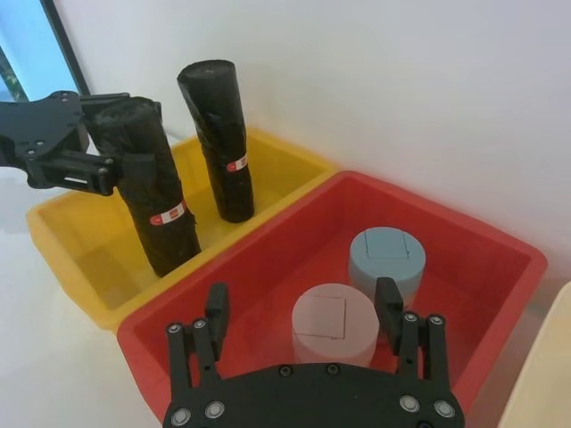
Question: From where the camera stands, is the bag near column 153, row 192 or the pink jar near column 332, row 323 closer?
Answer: The pink jar is nearer.

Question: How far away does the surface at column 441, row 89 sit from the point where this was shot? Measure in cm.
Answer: I'd estimate 25.8 cm.

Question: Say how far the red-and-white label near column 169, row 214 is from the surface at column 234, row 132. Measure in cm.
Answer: Roughly 9.7 cm in a straight line.

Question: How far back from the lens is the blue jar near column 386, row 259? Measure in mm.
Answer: I'd estimate 231 mm.

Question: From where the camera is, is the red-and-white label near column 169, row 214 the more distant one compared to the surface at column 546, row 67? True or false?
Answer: True.

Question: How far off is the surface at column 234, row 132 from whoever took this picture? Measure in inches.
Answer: 12.7 in, roughly.

